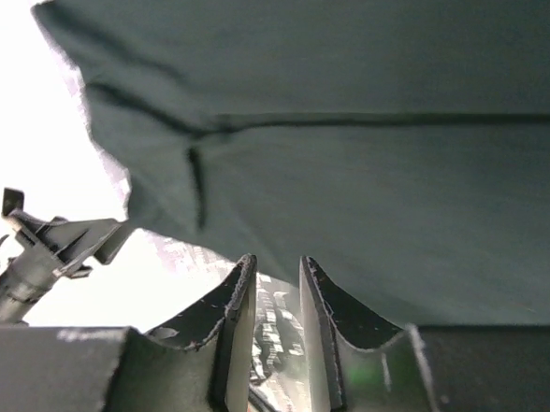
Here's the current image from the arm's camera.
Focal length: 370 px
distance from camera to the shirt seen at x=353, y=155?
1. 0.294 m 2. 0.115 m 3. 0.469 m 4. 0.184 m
4.
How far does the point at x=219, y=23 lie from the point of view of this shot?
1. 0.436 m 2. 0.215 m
2.
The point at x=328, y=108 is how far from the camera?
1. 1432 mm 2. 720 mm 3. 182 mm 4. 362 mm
3.
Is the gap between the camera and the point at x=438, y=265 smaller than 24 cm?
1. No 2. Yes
2.
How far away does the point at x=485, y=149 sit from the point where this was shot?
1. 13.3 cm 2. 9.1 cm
1.
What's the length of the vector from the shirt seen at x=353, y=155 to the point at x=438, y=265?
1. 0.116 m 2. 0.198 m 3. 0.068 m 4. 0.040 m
3.
